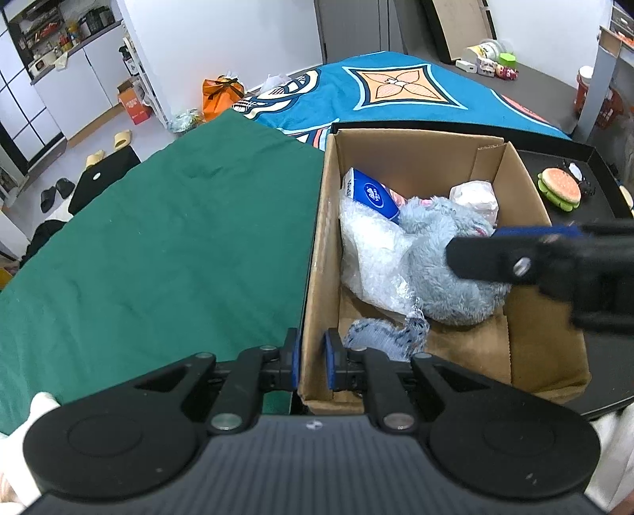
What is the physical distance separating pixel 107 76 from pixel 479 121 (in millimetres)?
2493

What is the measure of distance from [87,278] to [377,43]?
1.438 m

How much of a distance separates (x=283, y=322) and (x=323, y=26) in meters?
1.688

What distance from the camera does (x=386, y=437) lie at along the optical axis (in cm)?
5.5

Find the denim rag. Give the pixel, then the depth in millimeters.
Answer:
(386,339), 184 millimeters

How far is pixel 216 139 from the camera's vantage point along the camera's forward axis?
432 mm

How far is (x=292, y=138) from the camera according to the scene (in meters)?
0.399

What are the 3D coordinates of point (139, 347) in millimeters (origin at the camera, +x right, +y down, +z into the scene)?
(-181, 85, 261)

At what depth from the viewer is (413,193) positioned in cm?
25.9

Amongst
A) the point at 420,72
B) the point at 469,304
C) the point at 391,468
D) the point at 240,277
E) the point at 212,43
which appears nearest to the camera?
the point at 391,468

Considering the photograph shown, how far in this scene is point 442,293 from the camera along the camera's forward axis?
17.8 cm

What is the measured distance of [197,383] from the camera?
0.074 m

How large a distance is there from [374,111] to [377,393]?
44.4 cm

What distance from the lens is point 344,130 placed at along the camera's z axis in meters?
0.219

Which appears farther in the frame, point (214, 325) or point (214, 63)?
point (214, 63)

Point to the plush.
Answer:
(444, 269)

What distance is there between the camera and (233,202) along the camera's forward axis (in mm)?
348

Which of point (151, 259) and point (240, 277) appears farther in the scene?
point (151, 259)

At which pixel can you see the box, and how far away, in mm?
(317, 277), 148 mm

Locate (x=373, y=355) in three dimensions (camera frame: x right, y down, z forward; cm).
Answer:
(2.1, 3.1, 9.8)
